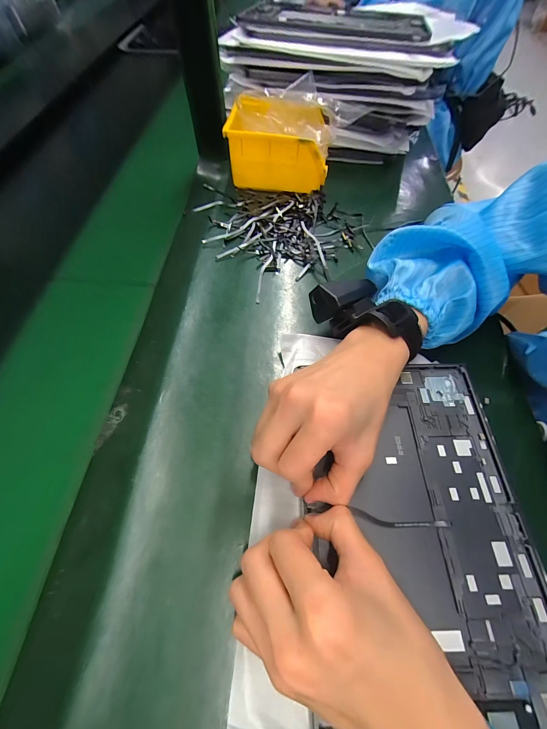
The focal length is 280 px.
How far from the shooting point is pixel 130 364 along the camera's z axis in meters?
0.272

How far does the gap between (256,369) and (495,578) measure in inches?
9.67

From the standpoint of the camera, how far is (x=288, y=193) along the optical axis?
0.420 meters

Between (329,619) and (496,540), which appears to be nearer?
(329,619)

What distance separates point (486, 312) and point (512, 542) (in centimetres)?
18.6

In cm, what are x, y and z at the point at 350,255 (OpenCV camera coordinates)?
(9.8, -13.8, 36.9)

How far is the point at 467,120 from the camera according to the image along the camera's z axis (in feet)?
2.861

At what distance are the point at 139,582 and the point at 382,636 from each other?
0.516 feet

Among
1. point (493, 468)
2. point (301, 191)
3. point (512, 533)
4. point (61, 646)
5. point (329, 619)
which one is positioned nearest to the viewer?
point (329, 619)

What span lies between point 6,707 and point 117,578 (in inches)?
3.10

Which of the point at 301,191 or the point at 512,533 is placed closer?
the point at 512,533

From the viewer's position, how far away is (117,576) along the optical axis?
0.612ft

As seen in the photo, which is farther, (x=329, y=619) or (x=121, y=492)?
(x=121, y=492)

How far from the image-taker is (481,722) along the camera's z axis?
12.7 cm

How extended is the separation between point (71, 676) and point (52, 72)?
1.340 meters

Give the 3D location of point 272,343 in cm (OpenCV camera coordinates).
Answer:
(-0.2, -2.1, 29.4)

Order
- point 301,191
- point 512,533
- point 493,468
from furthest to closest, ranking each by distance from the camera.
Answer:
point 301,191 → point 493,468 → point 512,533

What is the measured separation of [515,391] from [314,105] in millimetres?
428

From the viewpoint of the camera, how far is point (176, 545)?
20.1 cm

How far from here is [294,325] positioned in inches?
12.16

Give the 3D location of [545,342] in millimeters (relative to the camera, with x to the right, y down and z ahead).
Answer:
(232, -18, 244)

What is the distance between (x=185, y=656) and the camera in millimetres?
171

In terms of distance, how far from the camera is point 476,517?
0.216 m
